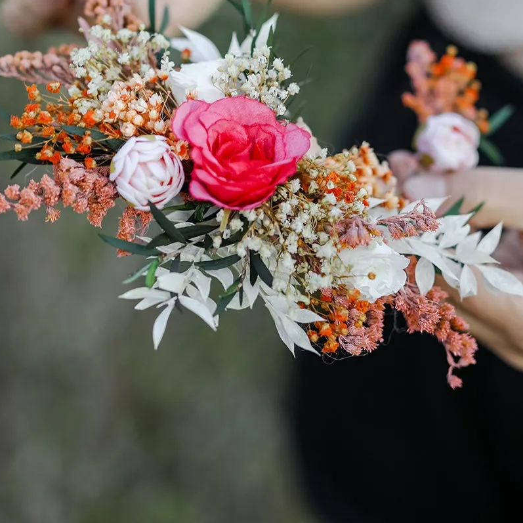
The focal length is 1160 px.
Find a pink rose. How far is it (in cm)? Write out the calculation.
Pixel: (238, 151)
Opposite edges: (173, 127), (294, 170)
Size in pixels = √((294 − 173)² + (170 − 127)²) = 128 px
Physical size ≈ 5.0 cm
Distance from the camera = focal length × physical size ÷ size in pixels = 1160 × 5.0 ÷ 128 = 45.3 cm
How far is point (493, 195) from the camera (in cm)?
54.7
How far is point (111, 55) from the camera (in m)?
0.49
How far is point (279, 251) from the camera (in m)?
0.47
